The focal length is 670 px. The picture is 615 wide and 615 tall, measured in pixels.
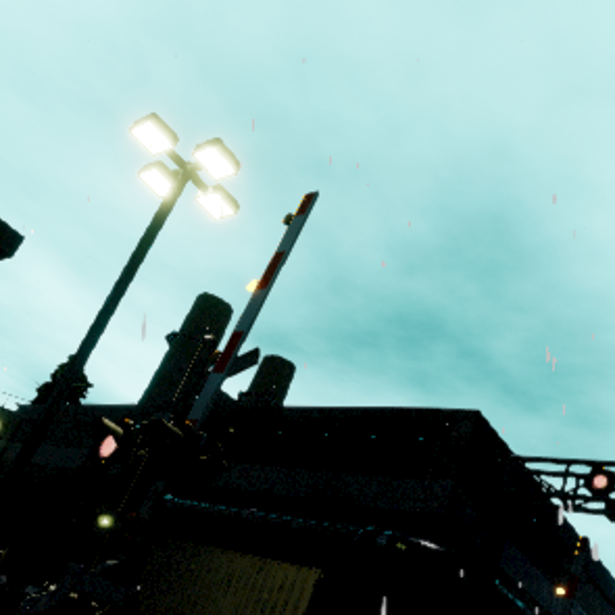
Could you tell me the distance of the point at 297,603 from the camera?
13811 millimetres

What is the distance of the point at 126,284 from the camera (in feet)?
40.5

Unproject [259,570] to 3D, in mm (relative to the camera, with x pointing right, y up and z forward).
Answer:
(-1111, -6273, 15037)

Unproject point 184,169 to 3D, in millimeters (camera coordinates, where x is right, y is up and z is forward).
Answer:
(-2347, 2527, 13657)

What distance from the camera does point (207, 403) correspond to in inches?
310

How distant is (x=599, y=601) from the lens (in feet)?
90.7

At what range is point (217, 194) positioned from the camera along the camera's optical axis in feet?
45.7

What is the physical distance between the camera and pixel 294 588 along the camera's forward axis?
14.1 m

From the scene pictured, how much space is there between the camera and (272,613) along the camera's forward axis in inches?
552

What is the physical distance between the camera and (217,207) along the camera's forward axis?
46.9 feet

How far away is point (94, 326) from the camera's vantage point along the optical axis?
11.8m
